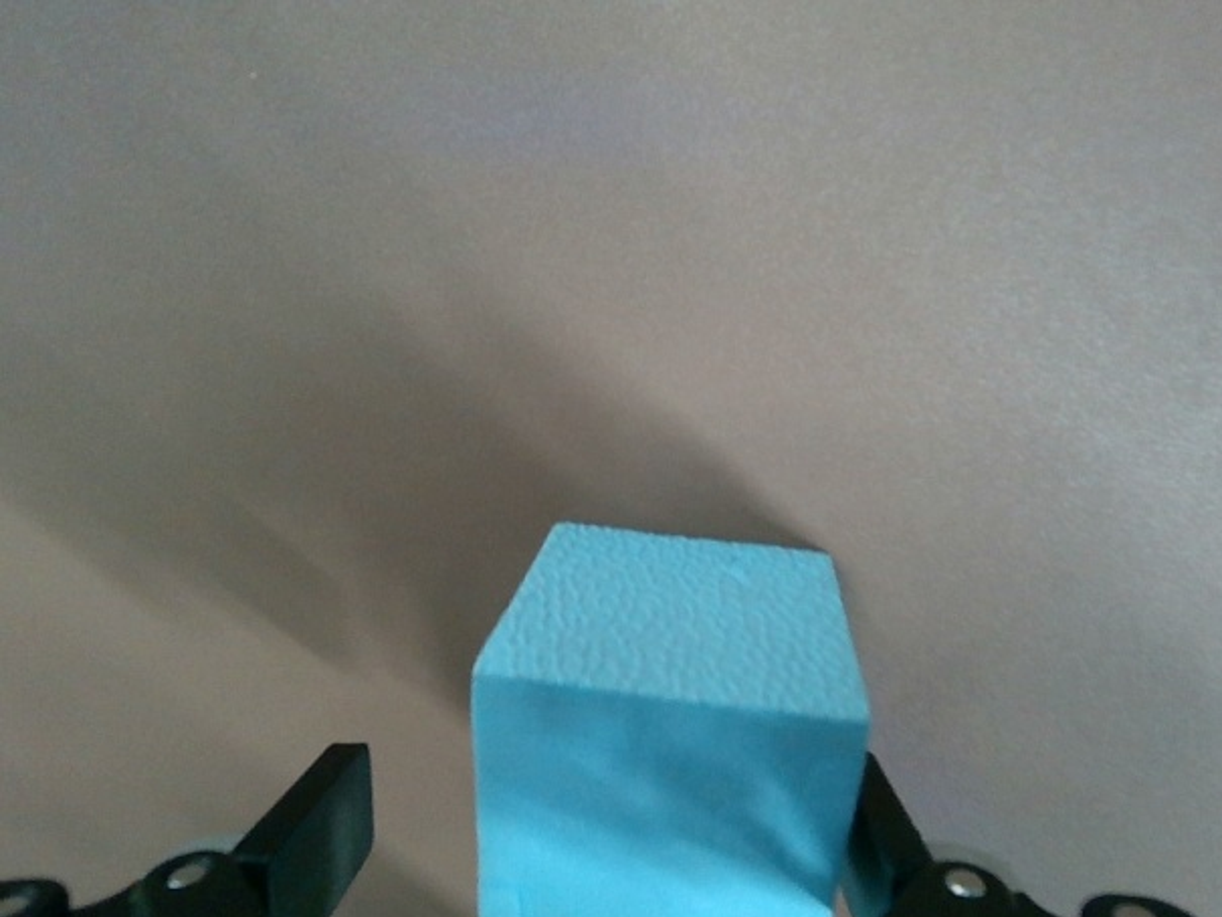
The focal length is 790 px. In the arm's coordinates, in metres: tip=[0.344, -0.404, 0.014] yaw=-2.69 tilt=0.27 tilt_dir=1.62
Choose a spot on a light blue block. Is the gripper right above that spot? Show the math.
Light blue block: at (667, 750)
Going straight down, the gripper lands at: (603, 789)
Offset right in the picture ≈ 0.017 m
Offset up in the picture ≈ 0.040 m
Picture right, in the arm's axes = (cos(yaw), sin(yaw)) = (cos(-2.69), sin(-2.69)) = (-0.900, -0.436)
Picture up, in the arm's axes = (-sin(yaw), cos(yaw)) = (0.436, -0.900)
Move = offset right × picture right + offset up × picture up = 0.017 × (-0.900, -0.436) + 0.040 × (0.436, -0.900) = (0.002, -0.043) m
Goal = tip + move = (0.344, -0.404) + (0.002, -0.043) = (0.346, -0.447) m
Distance to move = √(0.002² + (-0.043)²) = 0.043 m
Lined up (within 0.02 m)? 0.043 ≥ 0.02, so no
